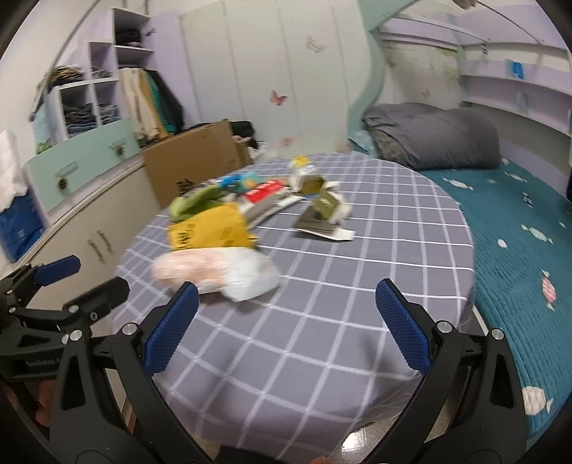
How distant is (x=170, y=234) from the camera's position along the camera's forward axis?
23.5 centimetres

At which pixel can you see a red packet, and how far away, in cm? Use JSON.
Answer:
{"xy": [266, 188], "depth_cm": 36.4}

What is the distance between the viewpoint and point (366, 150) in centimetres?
139.0

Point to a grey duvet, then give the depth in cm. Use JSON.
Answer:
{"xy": [436, 135], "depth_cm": 91.6}

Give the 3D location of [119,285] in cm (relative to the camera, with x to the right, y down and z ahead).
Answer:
(-10.8, 4.2, 10.7)

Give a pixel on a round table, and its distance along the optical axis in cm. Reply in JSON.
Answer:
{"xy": [375, 257], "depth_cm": 21.5}

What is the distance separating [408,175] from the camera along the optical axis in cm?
36.3

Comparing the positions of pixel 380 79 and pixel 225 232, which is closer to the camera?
pixel 225 232

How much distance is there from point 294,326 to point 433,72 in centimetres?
205.1

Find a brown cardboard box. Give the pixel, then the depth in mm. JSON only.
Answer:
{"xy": [200, 160], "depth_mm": 1003}

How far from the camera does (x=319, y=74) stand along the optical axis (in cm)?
135.6

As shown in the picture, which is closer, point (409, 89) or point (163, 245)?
point (163, 245)

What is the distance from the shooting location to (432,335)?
61 millimetres

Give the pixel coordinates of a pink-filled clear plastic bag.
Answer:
(214, 271)

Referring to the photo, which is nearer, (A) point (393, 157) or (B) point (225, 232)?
(B) point (225, 232)

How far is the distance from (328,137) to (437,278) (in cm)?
161.4

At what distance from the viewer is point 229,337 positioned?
165 mm

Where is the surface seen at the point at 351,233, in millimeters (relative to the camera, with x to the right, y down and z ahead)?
(75, 16, 250)

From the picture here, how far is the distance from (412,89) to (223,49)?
149.8 centimetres

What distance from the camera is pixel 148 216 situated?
1042mm

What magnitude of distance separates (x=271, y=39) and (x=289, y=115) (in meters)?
0.638

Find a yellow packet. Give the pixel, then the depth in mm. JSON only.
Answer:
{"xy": [207, 232], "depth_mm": 234}

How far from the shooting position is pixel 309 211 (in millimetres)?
252
